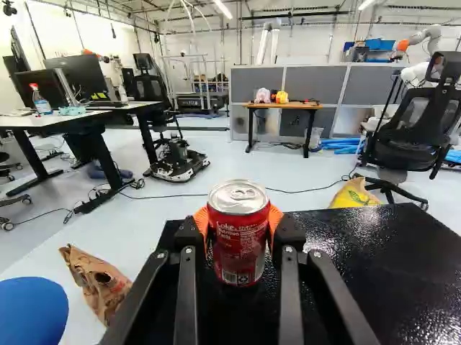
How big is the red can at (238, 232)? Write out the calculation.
True size ≈ 11.3 cm
Opposite edges: (238, 180), (238, 286)
Size in pixels = 286 - 180 = 106 px
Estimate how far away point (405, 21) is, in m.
5.21
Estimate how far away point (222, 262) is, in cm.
17.2
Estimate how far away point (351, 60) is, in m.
2.46
